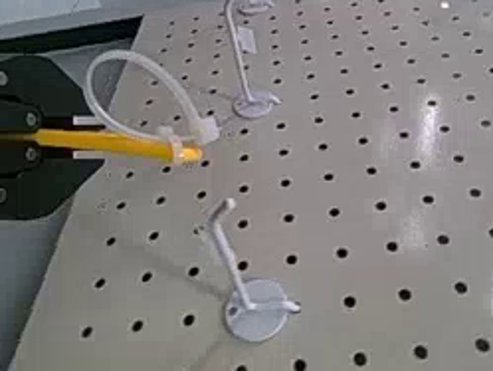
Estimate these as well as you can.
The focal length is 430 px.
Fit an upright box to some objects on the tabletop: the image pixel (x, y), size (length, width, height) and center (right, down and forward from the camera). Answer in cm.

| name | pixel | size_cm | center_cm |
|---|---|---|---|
| white metal hook stand | [256, 310] | [4.0, 3.4, 2.5] | [0.1, 5.7, 23.0] |

